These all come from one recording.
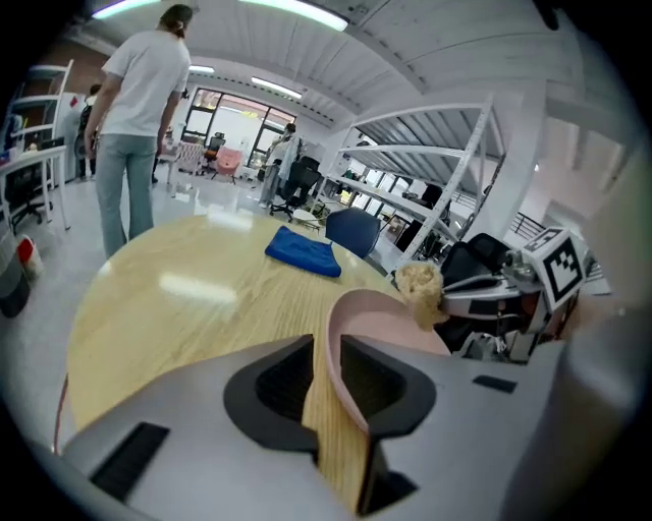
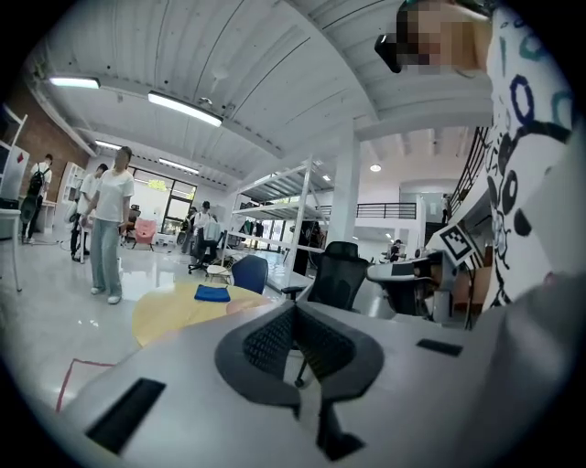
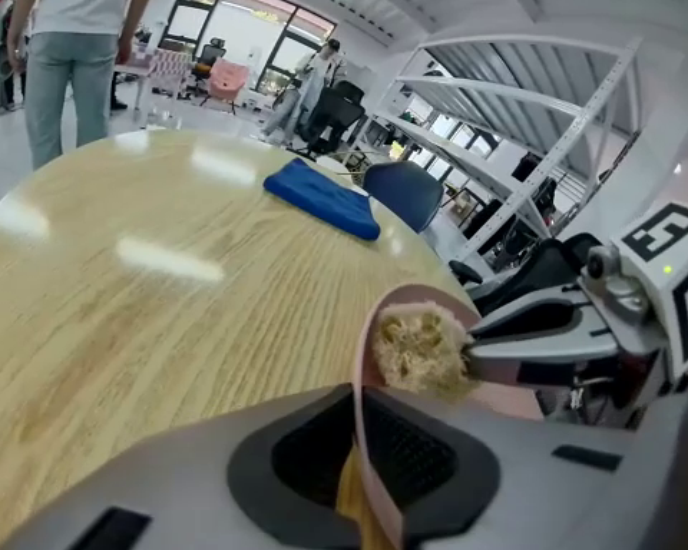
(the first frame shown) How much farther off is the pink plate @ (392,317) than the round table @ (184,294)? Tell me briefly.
0.13 m, approximately.
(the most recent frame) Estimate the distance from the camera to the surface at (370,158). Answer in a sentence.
It's 1.88 m away.
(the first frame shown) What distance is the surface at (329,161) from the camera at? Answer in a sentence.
The surface at (329,161) sits about 4.75 m away.
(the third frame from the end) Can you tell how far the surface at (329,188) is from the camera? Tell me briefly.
Depth: 5.51 m.
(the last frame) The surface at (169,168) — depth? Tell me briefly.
Depth: 0.18 m.
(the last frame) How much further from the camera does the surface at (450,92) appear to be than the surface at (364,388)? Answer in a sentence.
My estimate is 1.17 m.
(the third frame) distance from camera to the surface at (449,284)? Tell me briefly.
Depth: 0.35 m.
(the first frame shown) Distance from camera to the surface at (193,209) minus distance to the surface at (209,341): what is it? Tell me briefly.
About 1.70 m.
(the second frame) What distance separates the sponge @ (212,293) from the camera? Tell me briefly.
Depth: 0.57 m.
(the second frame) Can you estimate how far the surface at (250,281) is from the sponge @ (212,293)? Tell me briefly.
0.84 m or so.
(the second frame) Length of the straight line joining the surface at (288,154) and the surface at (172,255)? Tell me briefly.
Approximately 4.41 m.
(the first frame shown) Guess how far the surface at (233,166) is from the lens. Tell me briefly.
Maybe 3.49 m.
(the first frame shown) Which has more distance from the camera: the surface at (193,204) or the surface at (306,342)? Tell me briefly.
The surface at (193,204), I'd say.
